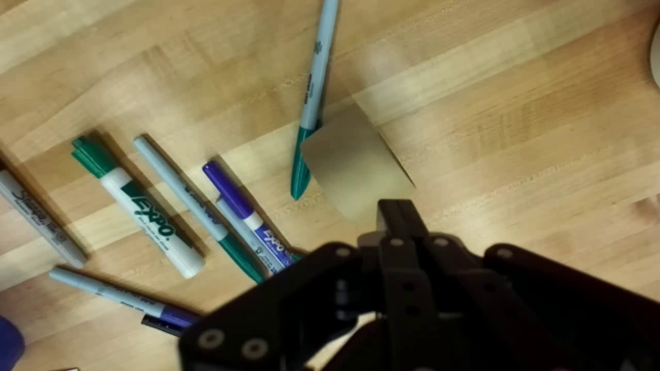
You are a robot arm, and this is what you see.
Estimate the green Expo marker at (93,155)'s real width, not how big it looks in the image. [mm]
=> 16
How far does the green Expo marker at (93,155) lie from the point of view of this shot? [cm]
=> 24.7
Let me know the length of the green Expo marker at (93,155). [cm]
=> 12.0
